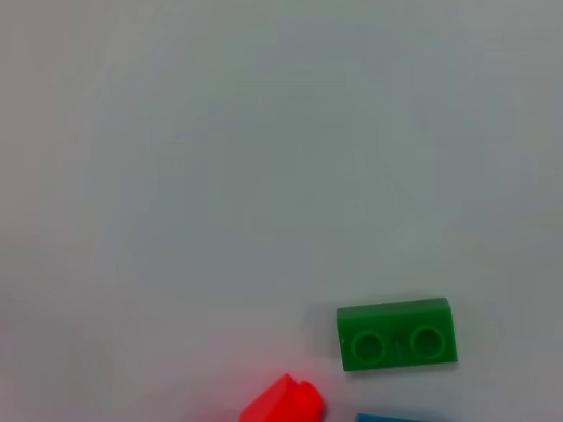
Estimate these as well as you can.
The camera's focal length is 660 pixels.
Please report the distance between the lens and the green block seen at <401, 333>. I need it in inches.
7.1 in.

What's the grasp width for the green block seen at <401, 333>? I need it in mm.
17 mm.

